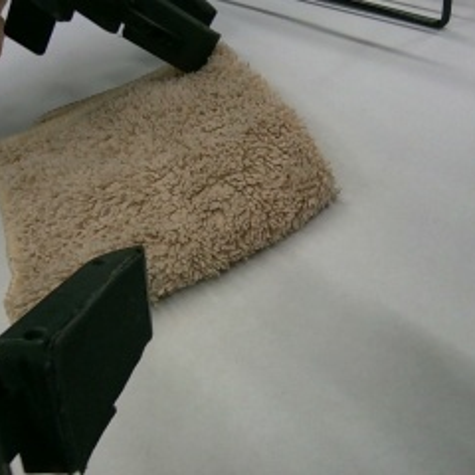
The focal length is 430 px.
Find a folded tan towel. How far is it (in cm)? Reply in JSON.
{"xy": [155, 183], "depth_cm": 17.4}
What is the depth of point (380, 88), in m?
0.206
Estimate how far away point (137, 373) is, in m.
0.147
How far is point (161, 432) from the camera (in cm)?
13.4
